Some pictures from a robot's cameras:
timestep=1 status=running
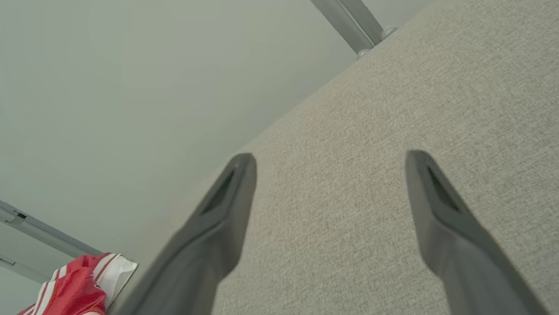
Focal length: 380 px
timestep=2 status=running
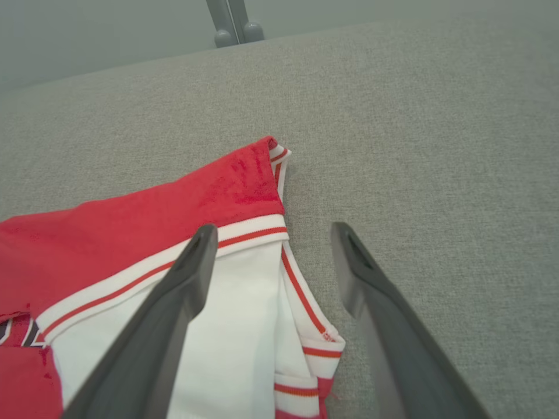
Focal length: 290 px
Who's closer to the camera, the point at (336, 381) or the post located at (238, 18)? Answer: the point at (336, 381)
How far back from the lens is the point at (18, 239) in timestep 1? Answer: about 1105 mm
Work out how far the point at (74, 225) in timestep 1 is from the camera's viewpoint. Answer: about 1143 mm
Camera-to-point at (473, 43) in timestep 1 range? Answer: about 290 mm
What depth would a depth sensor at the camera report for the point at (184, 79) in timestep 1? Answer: about 829 mm
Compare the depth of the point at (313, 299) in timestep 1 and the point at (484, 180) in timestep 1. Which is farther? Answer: the point at (313, 299) in timestep 1
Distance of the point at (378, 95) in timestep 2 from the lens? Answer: about 253 mm
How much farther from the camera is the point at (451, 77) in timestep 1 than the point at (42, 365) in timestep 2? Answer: 111 mm
